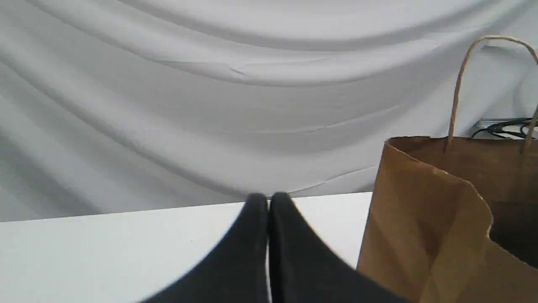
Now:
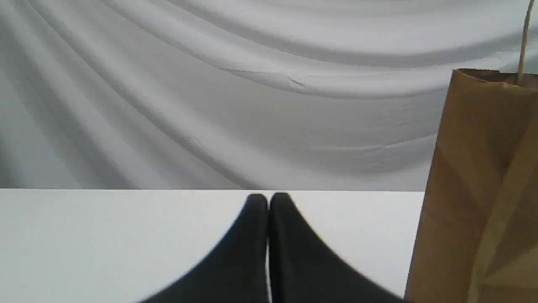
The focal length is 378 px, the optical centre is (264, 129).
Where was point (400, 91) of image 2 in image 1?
[341, 74]
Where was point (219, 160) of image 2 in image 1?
[162, 154]
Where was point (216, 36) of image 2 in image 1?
[147, 26]
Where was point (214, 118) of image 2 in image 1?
[153, 111]
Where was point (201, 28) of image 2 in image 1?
[129, 18]
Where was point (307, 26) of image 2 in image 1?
[245, 13]
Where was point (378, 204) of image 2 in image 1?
[320, 212]
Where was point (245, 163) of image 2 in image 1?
[190, 154]
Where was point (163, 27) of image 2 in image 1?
[85, 18]
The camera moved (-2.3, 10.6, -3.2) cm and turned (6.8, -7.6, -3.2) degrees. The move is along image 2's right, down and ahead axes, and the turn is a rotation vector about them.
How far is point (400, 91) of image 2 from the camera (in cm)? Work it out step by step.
In image 1: (341, 74)
Lens distortion: small
Without the rotation = (341, 74) rotated by (-6.8, 7.6, 3.2) degrees = (396, 124)
Parallax in y = 124 - 91 = 33 px
Pixels from centre = 124 - 129 = -5 px
Depth = (focal length · move down - pixels from centre · move ahead) / parallax = (378 · 10.6 - (-5) · (-3.2)) / 33 = (4006.8 - 16) / 33 = 3990.8 / 33 = 120.9 cm
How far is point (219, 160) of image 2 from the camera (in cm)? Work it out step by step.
In image 1: (162, 154)
Lens distortion: small
Without the rotation = (162, 154) rotated by (-6.8, 7.6, 3.2) degrees = (211, 194)
Parallax in y = 194 - 160 = 34 px
Pixels from centre = 194 - 129 = 65 px
Depth = (focal length · move down - pixels from centre · move ahead) / parallax = (378 · 10.6 - 65 · (-3.2)) / 34 = (4006.8 - (-208)) / 34 = 4214.8 / 34 = 124.0 cm
